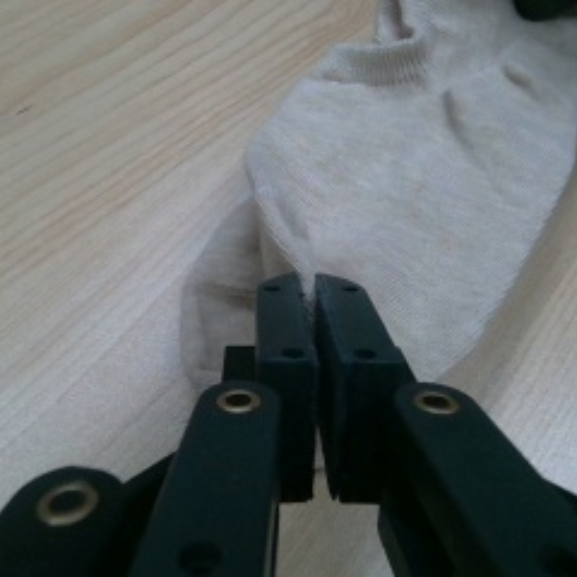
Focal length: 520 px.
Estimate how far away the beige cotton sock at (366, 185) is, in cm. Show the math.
True size ≈ 8.7 cm
Edge pixels: (262, 133), (522, 263)
Apparent size = sqrt((522 - 262)^2 + (263 - 133)^2) = 291 px
Distance = focal length * true size / apparent size = 520 * 8.7 / 291 = 15.5 cm
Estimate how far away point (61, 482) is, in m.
0.06
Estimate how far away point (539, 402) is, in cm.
14.5
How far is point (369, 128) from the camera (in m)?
0.17
